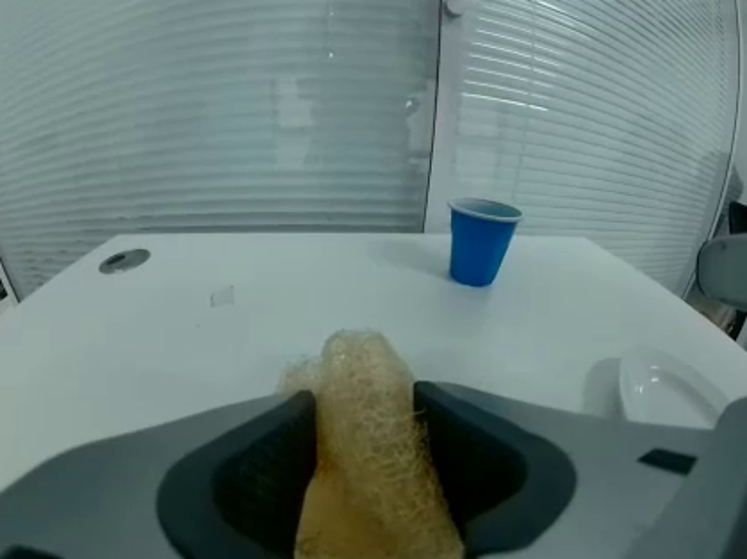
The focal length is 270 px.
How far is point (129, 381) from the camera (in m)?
0.133
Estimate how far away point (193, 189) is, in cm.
38.8
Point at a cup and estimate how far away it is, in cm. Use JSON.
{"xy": [482, 241], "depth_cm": 22.8}
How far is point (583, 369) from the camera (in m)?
0.154
